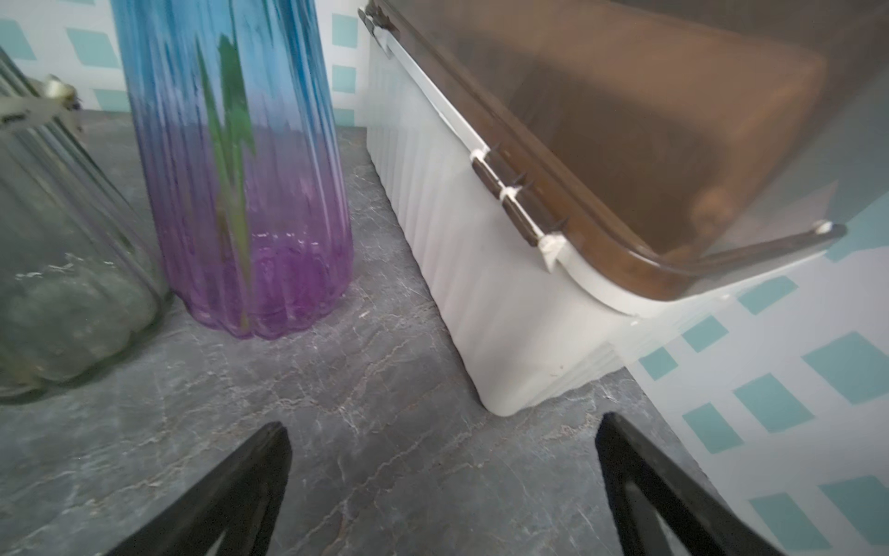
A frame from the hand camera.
[INFO] the white box located at (481,288) horizontal side vs hand: Right.
[INFO] jaw tips to the white box located at (481,288) forward along the tool axis: 9.0 cm.
